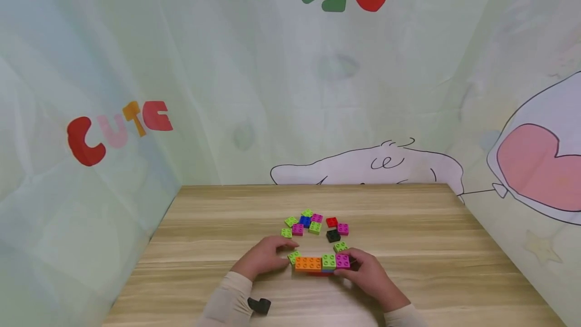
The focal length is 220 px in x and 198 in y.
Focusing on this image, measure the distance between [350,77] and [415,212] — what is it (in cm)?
51.1

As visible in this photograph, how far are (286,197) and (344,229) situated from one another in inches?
8.95

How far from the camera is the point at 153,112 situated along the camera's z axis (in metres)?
0.596

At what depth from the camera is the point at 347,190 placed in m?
0.803

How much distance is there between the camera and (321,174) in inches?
31.32

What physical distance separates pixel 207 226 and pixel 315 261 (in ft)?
1.110

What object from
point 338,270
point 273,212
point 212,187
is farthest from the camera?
point 212,187

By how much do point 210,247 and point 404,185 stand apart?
0.691m

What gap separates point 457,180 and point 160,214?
3.212 feet

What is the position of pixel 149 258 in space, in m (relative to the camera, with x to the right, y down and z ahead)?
(-0.382, 0.268, 0.567)

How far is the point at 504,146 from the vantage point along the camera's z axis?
578 mm

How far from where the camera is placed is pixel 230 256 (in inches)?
23.10

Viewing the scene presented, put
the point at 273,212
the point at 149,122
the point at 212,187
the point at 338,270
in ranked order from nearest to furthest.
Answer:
the point at 338,270
the point at 149,122
the point at 273,212
the point at 212,187

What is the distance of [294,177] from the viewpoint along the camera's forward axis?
0.798m

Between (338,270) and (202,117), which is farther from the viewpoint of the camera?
(202,117)

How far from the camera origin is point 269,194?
0.777 meters

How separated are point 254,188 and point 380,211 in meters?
0.434

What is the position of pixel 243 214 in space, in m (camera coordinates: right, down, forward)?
(-0.176, 0.177, 0.695)

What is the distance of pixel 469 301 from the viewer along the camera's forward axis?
1.668ft

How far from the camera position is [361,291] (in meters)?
0.530

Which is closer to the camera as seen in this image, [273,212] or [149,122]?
[149,122]

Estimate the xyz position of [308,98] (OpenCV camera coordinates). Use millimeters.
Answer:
(26, -199, 616)
